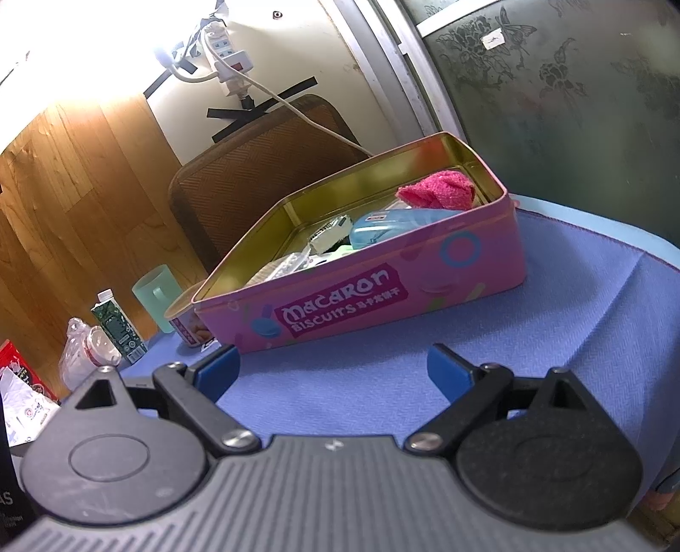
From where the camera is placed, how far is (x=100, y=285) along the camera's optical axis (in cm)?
53.0

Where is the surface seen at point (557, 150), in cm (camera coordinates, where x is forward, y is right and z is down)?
(29.9, 28.3, -15.1)

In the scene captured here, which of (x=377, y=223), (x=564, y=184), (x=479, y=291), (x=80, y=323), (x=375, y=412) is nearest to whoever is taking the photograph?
(x=375, y=412)

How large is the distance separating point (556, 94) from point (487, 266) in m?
0.25

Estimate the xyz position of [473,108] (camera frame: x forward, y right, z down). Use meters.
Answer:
(0.396, 0.215, -0.246)

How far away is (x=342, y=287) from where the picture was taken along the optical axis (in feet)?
0.76

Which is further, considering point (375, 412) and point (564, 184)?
point (564, 184)

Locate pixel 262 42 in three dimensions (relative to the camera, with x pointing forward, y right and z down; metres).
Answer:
(0.495, -0.136, -0.456)

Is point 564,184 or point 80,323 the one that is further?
point 80,323

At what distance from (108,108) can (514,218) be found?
66.7 centimetres

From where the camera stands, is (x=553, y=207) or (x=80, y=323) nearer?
(x=553, y=207)

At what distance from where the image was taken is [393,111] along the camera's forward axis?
582mm

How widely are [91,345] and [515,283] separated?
0.64 m

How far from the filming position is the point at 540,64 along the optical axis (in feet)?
0.79

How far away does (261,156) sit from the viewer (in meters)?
0.54

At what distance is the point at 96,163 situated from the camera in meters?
0.46

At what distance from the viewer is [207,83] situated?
488 mm

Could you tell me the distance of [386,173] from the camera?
0.47 meters

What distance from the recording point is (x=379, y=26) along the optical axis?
471 millimetres

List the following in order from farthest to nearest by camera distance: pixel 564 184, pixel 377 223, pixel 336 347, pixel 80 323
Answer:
pixel 80 323 > pixel 564 184 > pixel 377 223 > pixel 336 347

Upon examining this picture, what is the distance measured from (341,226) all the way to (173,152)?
1.250 ft

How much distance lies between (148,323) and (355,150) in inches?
21.79

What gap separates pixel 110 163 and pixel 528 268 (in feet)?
2.18
